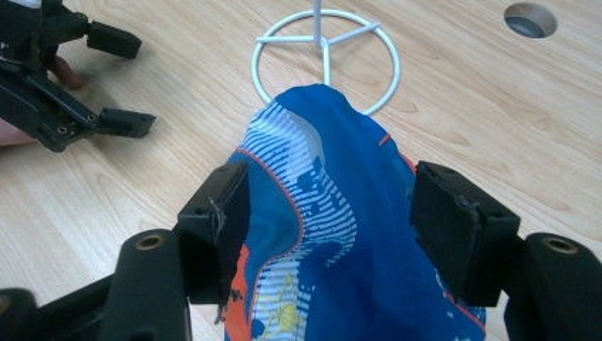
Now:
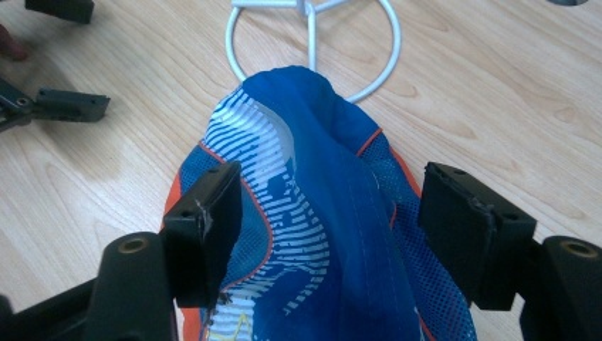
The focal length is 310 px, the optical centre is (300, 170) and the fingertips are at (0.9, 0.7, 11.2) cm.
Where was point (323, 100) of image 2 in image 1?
[343, 109]
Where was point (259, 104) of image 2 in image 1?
[291, 113]
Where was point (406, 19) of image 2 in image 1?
[403, 50]
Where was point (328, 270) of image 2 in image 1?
[355, 244]
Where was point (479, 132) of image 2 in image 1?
[471, 140]
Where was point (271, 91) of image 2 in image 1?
[302, 102]
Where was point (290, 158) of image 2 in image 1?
[317, 157]
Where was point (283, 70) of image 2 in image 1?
[308, 87]
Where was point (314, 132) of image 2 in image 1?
[339, 134]
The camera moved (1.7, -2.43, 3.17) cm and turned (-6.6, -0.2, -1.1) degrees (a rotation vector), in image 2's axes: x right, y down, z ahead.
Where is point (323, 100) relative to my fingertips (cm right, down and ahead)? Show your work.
Same point in image 1: (343, 109)
Lens distortion: small
With the camera's turn undone = (343, 109) rotated by (6.6, 0.2, 1.1) degrees = (347, 72)
Disparity in y = 72 − 100 = -28 px
Pixels from centre = 72 − 170 = -98 px
Depth = (focal length × move down − pixels from centre × move ahead) ÷ disparity = (310 × (-2.43) − (-98) × 3.17) ÷ (-28) = (-753.3 − (-310.66)) ÷ (-28) = -442.64 ÷ (-28) = 15.8 cm
Right of the camera = (x − centre x) × depth ÷ focal length = (323 − 300) × 15.8 ÷ 310 = 1.2 cm
Down from the camera = (y − centre y) × depth ÷ focal length = (100 − 170) × 15.8 ÷ 310 = -3.6 cm
Offset = (right, down, depth) − fingertips = (1.2, -3.6, 15.8) − (0.9, 0.7, 11.2) = (0.3, -4.3, 4.6) cm
Between the fingers? no
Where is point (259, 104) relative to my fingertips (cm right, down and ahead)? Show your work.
Same point in image 1: (291, 113)
Lens distortion: small
With the camera's turn undone = (291, 113) rotated by (6.6, 0.2, 1.1) degrees = (293, 75)
Disparity in x = 293 − 259 = 34 px
Pixels from centre = 293 − 300 = -7 px
Depth = (focal length × move right − pixels from centre × move ahead) ÷ disparity = (310 × 1.7 − (-7) × 3.17) ÷ 34 = (527 − (-22.19)) ÷ 34 = 549.19 ÷ 34 = 16.2 cm
Right of the camera = (x − centre x) × depth ÷ focal length = (259 − 300) × 16.2 ÷ 310 = -2.1 cm
Down from the camera = (y − centre y) × depth ÷ focal length = (104 − 170) × 16.2 ÷ 310 = -3.4 cm
Offset = (right, down, depth) − fingertips = (-2.1, -3.4, 16.2) − (0.9, 0.7, 11.2) = (-3.0, -4.1, 5.0) cm
Between the fingers? no
